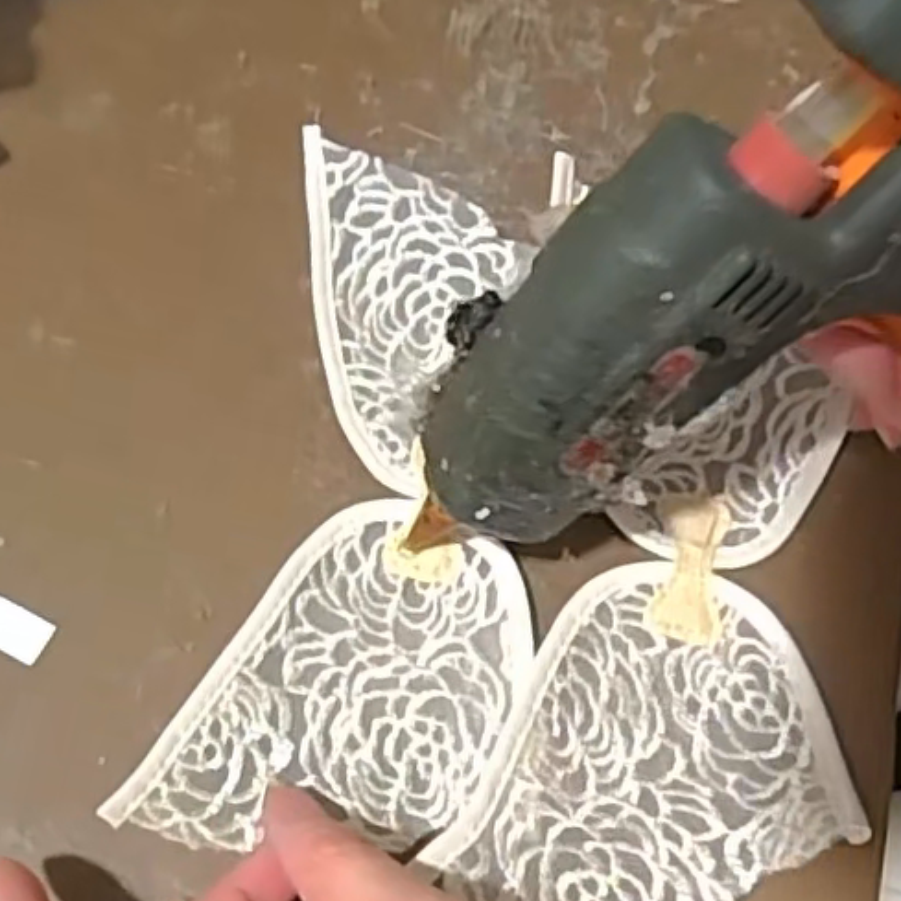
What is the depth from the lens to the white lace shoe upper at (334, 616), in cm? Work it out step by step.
Edge pixels: (446, 187), (245, 851)
Real size across the view ≈ 19.2 cm
Size in pixels = sqrt((446 - 245)^2 + (851 - 187)^2) = 694 px
Focal length ≈ 1050 px
Depth = focal length * real size / size in pixels = 1050 * 19.2 / 694 = 29.0 cm
